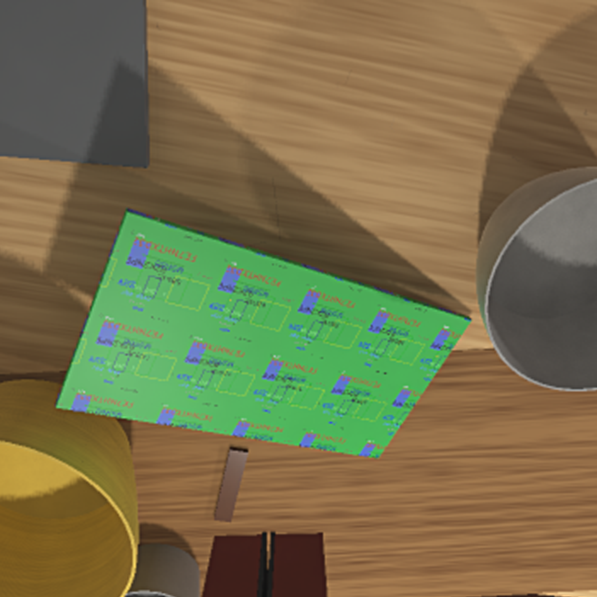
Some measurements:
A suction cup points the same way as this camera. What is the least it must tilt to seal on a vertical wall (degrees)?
65 deg
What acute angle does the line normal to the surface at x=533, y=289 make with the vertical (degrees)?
0 deg
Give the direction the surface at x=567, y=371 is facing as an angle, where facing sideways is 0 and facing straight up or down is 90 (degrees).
8 deg
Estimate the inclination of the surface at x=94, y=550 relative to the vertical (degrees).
15 deg
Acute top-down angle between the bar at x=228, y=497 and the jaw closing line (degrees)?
75 deg
